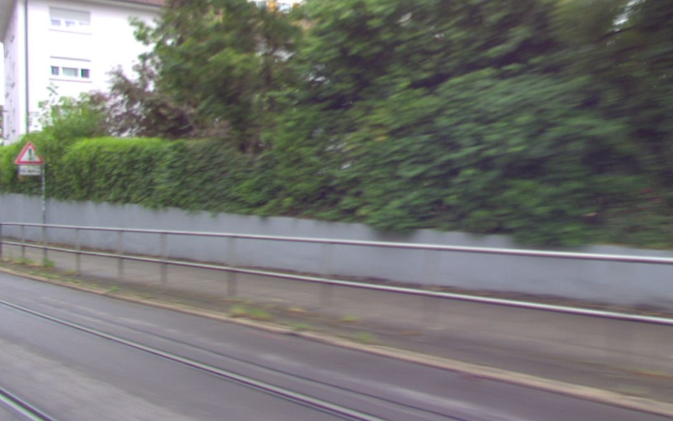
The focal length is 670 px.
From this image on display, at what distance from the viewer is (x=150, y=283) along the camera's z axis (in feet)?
38.7

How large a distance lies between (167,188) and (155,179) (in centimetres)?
94

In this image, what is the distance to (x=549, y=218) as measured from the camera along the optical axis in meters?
8.13

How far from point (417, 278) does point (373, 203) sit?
1.46 meters

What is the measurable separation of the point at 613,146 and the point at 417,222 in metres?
3.25

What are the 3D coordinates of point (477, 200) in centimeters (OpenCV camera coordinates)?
(194, -13, 901)

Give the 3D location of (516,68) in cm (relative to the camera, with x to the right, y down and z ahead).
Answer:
(260, -199, 940)

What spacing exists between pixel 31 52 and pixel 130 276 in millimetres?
32999

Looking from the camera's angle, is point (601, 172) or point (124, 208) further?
point (124, 208)

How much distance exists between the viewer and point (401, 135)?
33.9 ft

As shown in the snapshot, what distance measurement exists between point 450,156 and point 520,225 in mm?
1499

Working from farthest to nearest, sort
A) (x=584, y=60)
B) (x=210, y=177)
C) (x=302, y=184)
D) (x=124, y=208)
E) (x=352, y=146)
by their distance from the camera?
(x=124, y=208), (x=210, y=177), (x=302, y=184), (x=352, y=146), (x=584, y=60)

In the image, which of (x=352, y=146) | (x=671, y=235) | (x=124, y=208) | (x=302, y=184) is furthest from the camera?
(x=124, y=208)

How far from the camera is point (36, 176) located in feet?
78.6

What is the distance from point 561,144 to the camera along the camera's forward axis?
26.4ft

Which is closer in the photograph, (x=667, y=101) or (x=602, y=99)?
(x=667, y=101)

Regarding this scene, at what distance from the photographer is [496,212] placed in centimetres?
882

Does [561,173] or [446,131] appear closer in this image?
[561,173]

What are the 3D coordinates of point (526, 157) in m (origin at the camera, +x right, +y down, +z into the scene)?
(2.42, -0.65, 8.28)

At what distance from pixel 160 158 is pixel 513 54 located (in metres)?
9.64

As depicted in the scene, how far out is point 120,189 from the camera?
18395 millimetres

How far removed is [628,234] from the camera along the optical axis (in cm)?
743

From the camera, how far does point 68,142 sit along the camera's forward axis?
21360 mm
